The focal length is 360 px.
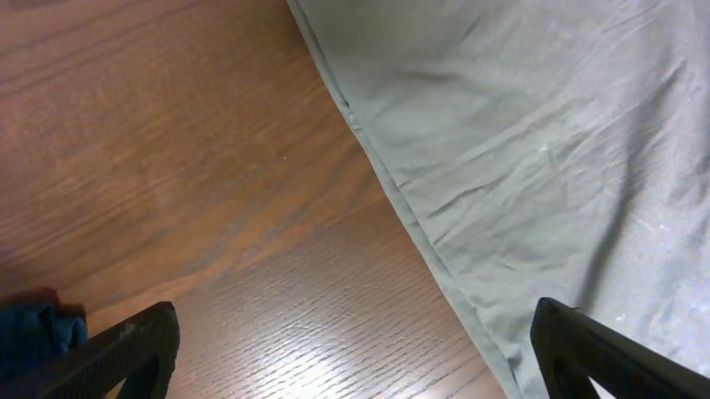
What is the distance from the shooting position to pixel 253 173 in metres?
0.271

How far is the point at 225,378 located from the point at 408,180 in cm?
20.5

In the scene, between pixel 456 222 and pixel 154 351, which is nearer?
pixel 154 351

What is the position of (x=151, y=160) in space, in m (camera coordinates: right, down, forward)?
(-0.151, -0.029, 0.269)

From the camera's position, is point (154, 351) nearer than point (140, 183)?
Yes

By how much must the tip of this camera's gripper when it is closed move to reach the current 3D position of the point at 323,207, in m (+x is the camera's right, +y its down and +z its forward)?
(-0.021, -0.027, 0.178)

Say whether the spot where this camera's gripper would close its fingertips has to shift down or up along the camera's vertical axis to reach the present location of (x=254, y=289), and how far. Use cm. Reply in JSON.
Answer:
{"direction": "down", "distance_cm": 3.5}

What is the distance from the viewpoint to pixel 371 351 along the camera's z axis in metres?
0.274

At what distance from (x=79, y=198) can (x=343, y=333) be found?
224 mm

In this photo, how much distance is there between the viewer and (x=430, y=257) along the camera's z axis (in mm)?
273

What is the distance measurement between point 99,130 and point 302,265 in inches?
7.22

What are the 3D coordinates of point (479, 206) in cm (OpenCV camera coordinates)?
(9.6, 0.7, 27.0)

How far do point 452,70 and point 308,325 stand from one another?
0.214 metres

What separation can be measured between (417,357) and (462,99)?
0.196 metres

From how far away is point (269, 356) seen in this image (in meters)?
0.273

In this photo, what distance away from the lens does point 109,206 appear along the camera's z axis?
26.9 centimetres

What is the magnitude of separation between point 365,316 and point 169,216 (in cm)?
16.7

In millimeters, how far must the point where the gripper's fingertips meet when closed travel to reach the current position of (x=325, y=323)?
190

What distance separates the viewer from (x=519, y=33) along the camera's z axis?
26.3cm

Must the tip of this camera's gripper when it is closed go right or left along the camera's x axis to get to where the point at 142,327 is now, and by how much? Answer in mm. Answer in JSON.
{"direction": "left", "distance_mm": 49}

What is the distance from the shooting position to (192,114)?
0.270 metres

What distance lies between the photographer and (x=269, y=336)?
10.74 inches

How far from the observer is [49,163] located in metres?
0.268

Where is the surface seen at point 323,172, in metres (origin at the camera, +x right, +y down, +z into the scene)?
(-0.021, -0.019, 0.272)
